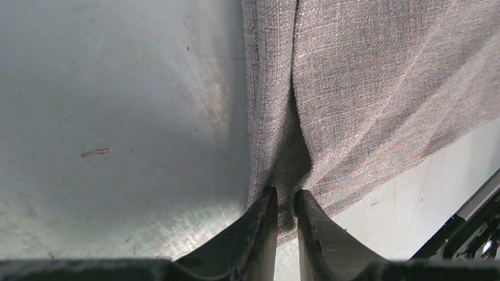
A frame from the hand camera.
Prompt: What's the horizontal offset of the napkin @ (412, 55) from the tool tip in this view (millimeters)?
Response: right: 58mm

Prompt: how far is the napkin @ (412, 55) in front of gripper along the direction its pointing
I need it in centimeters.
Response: 5.3cm

